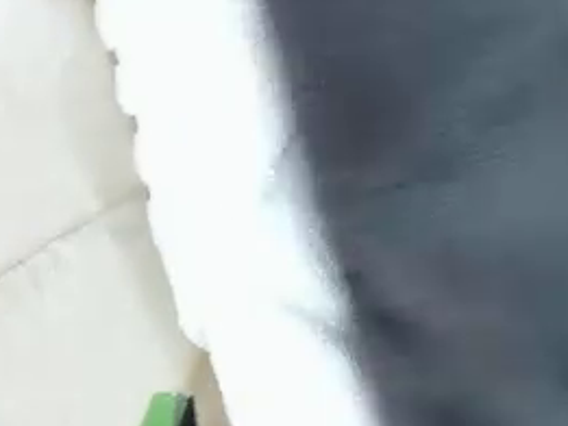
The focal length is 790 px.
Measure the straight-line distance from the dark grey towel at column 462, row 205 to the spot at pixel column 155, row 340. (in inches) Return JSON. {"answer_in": 4.5}
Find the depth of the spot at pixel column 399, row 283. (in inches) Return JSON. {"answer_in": 7.8}
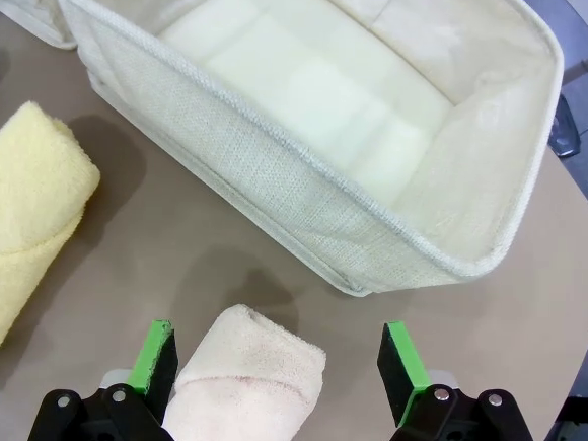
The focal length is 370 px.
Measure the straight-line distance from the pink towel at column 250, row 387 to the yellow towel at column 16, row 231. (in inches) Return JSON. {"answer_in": 6.1}
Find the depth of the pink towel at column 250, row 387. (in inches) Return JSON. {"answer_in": 6.8}
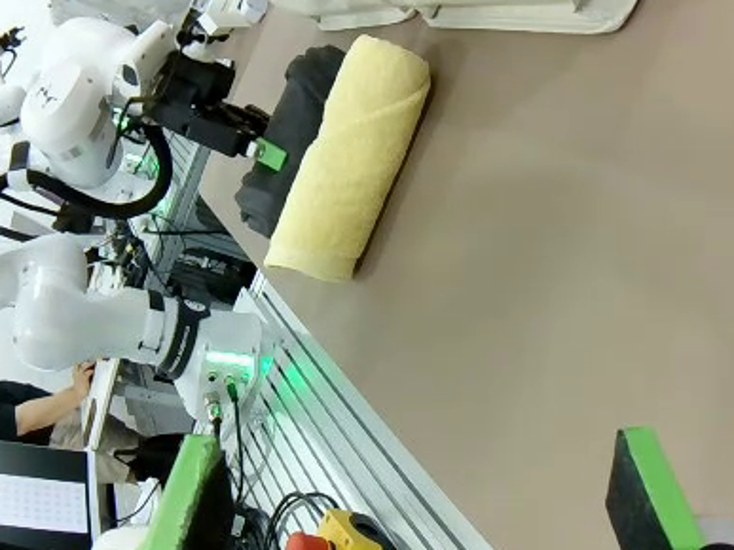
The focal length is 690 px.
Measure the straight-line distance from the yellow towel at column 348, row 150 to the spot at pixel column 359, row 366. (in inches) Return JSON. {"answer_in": 7.1}
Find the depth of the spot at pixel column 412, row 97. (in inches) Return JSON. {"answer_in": 22.4}
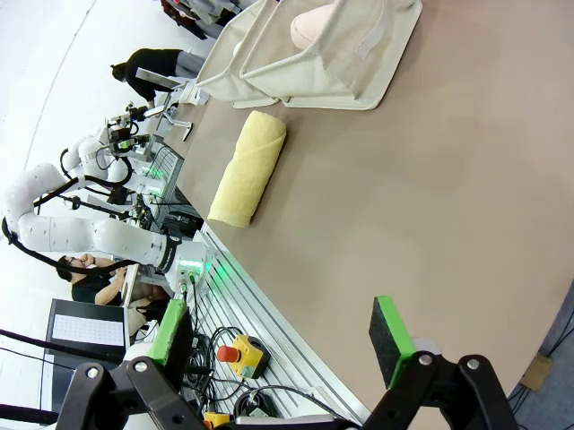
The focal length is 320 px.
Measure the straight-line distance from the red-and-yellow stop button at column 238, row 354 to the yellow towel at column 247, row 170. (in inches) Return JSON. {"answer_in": 15.4}
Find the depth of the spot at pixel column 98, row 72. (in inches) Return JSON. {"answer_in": 155.3}
